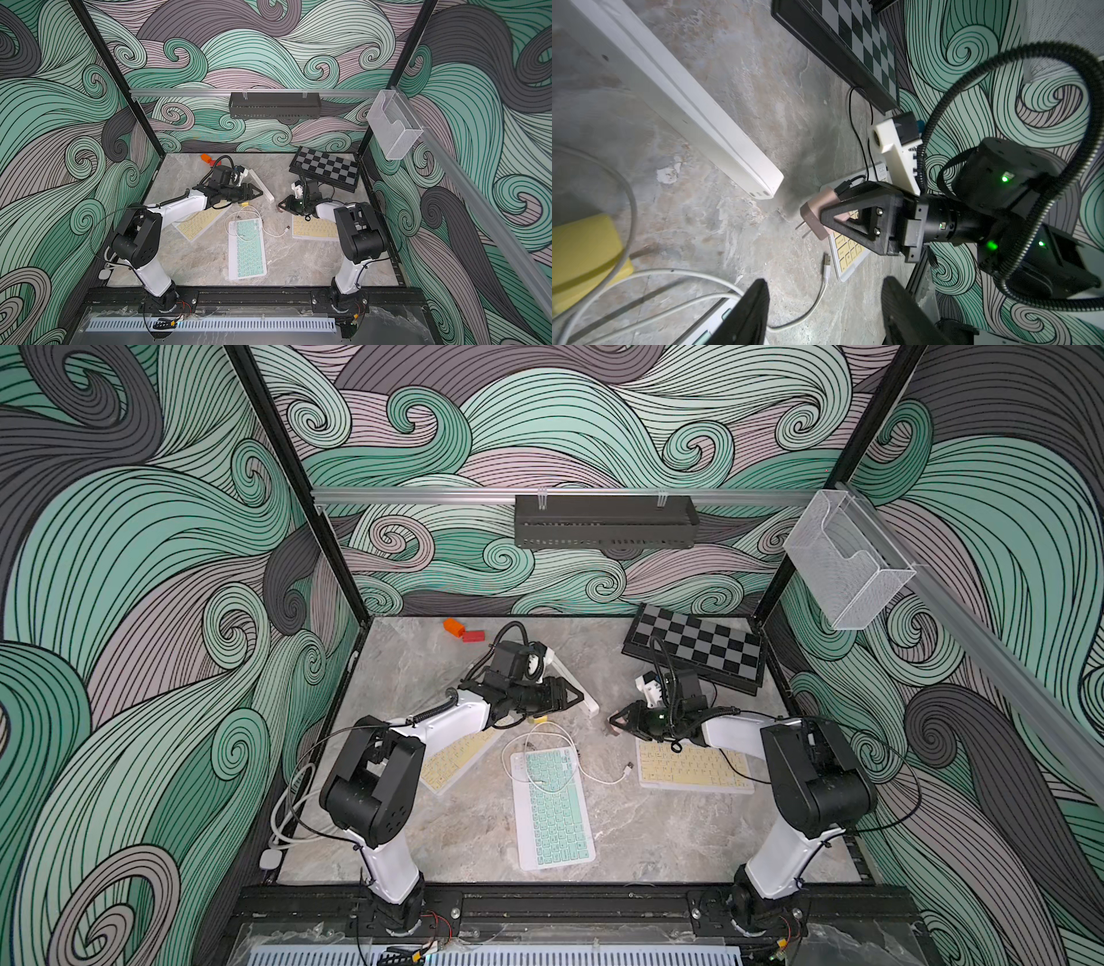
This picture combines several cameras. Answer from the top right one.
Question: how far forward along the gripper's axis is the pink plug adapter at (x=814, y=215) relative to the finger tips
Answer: 10.4 cm more.

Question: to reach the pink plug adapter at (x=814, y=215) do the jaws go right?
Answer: no

